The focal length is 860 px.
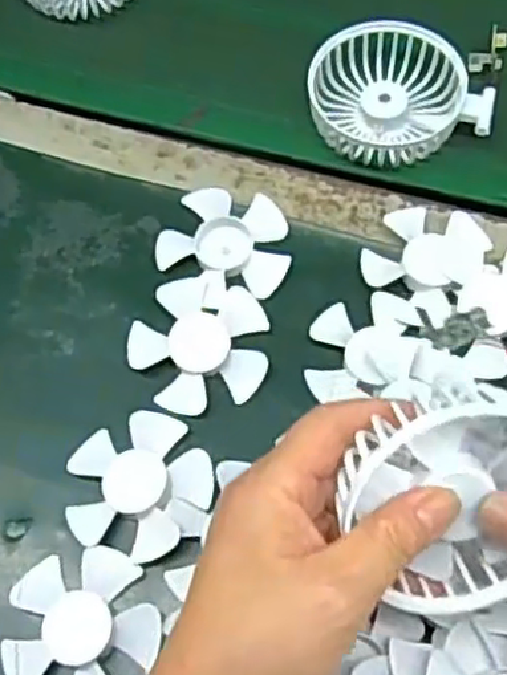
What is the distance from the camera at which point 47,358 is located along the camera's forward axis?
0.465 metres

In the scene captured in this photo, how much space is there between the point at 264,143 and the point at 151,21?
13.5cm

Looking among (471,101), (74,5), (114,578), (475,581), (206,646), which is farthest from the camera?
(74,5)

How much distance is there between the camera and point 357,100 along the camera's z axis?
0.526m

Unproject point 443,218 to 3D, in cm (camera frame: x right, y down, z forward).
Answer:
(10.7, -6.7, 48.4)

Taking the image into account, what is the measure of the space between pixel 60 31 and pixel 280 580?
1.416ft

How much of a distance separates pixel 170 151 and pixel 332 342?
16.4cm

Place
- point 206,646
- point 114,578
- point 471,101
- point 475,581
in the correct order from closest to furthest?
point 206,646
point 475,581
point 114,578
point 471,101

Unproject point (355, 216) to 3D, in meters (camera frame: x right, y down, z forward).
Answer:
(0.059, -0.070, 0.495)

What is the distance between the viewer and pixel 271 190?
1.660 feet

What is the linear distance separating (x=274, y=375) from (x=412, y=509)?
0.153 metres

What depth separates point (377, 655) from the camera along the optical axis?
1.244ft

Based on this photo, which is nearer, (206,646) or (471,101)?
(206,646)

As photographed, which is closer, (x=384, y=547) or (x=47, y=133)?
(x=384, y=547)

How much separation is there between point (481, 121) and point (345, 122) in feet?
0.268

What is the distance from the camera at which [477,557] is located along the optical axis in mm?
349

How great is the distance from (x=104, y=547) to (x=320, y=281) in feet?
0.588

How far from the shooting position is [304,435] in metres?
0.320

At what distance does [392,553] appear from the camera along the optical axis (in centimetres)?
30.4

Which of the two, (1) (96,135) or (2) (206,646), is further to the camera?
(1) (96,135)

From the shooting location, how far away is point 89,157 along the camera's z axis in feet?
1.711

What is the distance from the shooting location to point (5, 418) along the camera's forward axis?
0.450 meters

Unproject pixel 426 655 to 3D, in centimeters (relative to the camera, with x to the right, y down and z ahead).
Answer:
(7.5, 13.7, 37.6)
